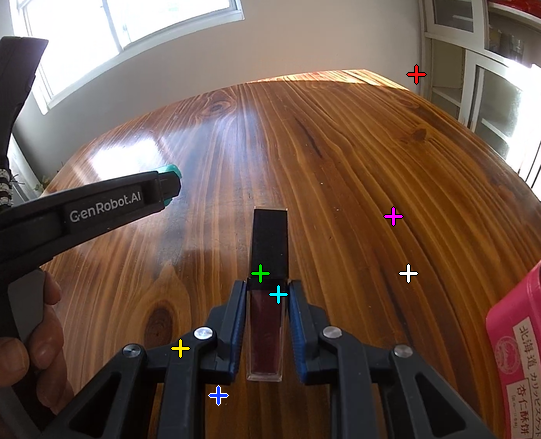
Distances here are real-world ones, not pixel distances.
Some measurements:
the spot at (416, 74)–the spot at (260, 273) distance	152.0 centimetres.
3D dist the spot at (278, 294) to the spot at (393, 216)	13.3 centimetres.
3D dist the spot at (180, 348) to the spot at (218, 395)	7.9 centimetres.
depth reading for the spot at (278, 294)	11.0 centimetres.
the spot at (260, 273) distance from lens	11.3 centimetres.
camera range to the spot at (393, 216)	18.6 centimetres.
